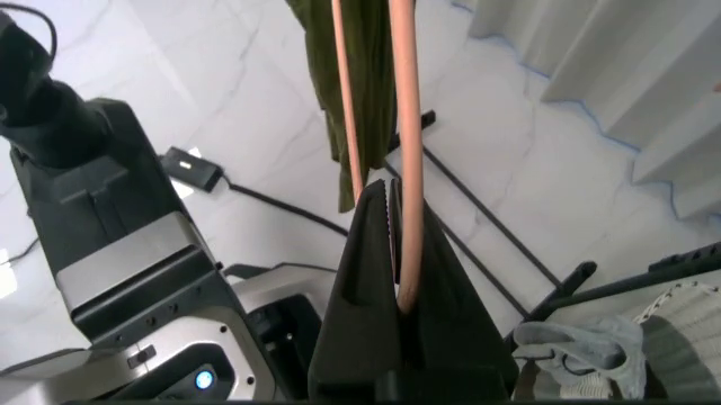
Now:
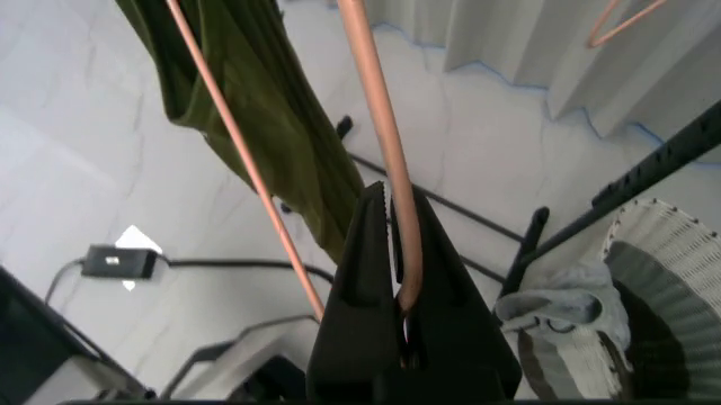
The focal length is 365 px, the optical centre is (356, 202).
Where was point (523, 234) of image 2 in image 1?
[562, 280]
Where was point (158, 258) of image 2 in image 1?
[222, 177]
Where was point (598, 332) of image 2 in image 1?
[612, 383]
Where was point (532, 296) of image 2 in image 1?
[556, 330]
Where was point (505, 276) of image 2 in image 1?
[529, 311]
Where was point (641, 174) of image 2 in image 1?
[714, 254]
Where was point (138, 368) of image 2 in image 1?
hidden
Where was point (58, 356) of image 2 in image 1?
[165, 207]
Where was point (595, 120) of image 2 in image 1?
[678, 199]
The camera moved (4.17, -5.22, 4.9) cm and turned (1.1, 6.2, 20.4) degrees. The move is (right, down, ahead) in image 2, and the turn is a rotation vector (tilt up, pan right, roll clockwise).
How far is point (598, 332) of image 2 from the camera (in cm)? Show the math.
Match in image 1: (612, 383)
Lens distortion: small
Without the rotation = (612, 383) rotated by (-1.1, -6.2, -20.4) degrees = (603, 290)
Parallax in y = 290 − 332 = -42 px
Pixels from centre = 290 − 202 = 88 px
Depth = (focal length × move down − pixels from centre × move ahead) ÷ parallax = (365 × (-5.22) − 88 × 4.9) ÷ (-42) = (-1905.3 − 431.2) ÷ (-42) = -2336.5 ÷ (-42) = 55.6 cm
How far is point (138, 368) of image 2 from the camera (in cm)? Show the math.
Match in image 1: hidden, so can't triangulate
Depth by eye ≈ 104.5 cm
